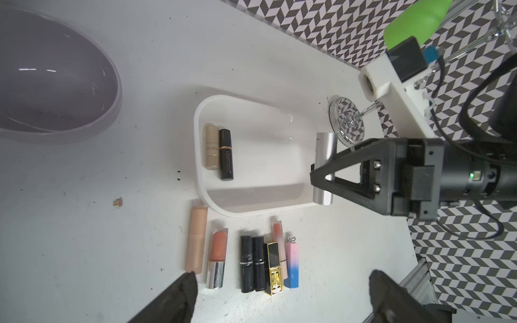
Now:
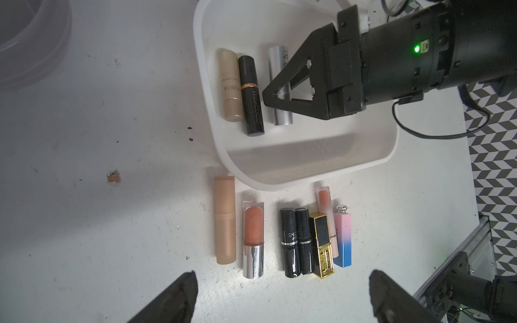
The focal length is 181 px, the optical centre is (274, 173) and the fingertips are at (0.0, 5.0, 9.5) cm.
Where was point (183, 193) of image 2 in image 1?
[167, 217]
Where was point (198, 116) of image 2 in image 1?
[186, 164]
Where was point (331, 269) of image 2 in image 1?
[280, 289]
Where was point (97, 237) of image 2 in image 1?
[95, 246]
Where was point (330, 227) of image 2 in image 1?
[280, 252]
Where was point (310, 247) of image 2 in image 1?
[263, 268]
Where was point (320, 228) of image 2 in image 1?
[272, 252]
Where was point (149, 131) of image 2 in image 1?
[149, 172]
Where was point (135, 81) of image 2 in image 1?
[146, 139]
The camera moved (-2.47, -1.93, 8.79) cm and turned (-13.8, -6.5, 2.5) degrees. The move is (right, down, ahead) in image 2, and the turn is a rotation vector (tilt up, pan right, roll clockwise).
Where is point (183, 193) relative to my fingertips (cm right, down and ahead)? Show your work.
In image 1: (167, 217)
Lens distortion: small, but non-square pixels can throw off triangulation
Estimated depth ≈ 18.6 cm
Right of the camera ≈ -9.4 cm
Down from the camera ≈ 1.9 cm
From the fingertips = (right, down, depth) - fingertips = (-9.4, 1.9, 18.6) - (0.0, 5.0, 9.5) = (-9.4, -3.1, 9.1) cm
Between the fingers? no
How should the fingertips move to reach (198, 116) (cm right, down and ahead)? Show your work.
In image 1: (186, 164)
Lens distortion: small
Corrected for the turn = (186, 164) rotated by (13.8, 6.5, -2.5) degrees = (206, 124)
Shift in x = 206 - 198 = 8 px, too small to triangulate
Estimated depth ≈ 19.5 cm
Right of the camera ≈ -8.2 cm
Down from the camera ≈ -5.8 cm
From the fingertips = (right, down, depth) - fingertips = (-8.2, -5.8, 19.5) - (0.0, 5.0, 9.5) = (-8.2, -10.8, 10.0) cm
Between the fingers? no
